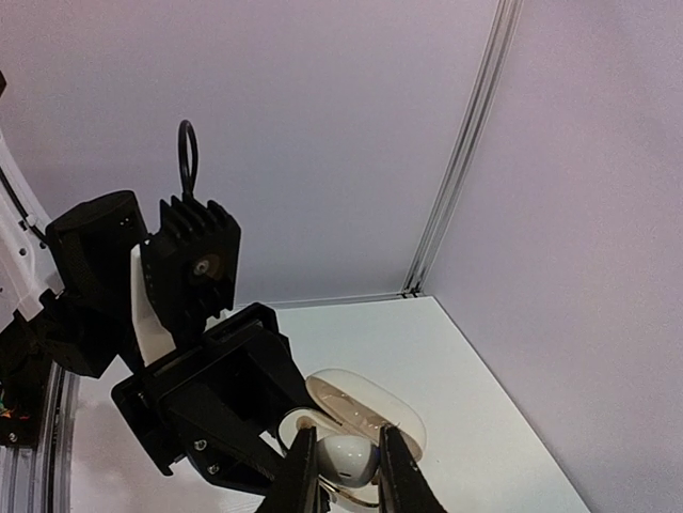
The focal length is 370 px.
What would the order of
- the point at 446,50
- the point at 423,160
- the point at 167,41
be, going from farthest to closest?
the point at 423,160, the point at 446,50, the point at 167,41

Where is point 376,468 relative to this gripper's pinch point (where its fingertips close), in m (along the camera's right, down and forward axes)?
(0.007, 0.003, -0.009)

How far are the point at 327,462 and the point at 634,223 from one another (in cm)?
50.8

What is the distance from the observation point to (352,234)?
71.7 cm

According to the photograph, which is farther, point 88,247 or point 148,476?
point 148,476

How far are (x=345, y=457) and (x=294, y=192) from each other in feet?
1.842

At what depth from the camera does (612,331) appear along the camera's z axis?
41.5 cm

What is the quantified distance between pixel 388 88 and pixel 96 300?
0.536m

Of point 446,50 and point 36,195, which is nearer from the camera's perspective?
point 36,195

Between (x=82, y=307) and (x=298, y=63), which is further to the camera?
(x=298, y=63)

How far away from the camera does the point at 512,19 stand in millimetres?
523

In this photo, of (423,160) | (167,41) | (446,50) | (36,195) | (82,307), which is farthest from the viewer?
(423,160)

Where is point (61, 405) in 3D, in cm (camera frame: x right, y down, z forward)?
(-39.4, 21.0, 37.3)

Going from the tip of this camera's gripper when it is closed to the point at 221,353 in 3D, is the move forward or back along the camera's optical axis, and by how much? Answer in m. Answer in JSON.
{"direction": "forward", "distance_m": 0.072}

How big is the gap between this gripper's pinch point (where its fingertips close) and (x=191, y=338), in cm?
10.6

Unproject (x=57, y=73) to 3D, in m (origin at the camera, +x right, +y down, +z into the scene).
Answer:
(-0.397, -0.253, 0.352)

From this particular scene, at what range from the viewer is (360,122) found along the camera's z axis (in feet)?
1.913

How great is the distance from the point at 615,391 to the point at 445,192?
19.55 inches

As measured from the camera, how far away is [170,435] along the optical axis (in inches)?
6.09

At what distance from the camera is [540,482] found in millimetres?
435

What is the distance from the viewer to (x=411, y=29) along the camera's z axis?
511mm

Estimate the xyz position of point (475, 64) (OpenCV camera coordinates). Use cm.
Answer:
(24.8, -35.6, 58.7)

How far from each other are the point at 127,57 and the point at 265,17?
201mm

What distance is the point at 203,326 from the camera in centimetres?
15.7

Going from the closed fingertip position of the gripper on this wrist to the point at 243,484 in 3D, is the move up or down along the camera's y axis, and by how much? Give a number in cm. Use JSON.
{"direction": "down", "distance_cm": 5.6}

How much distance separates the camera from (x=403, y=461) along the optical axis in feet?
0.237

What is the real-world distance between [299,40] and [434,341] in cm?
57.8
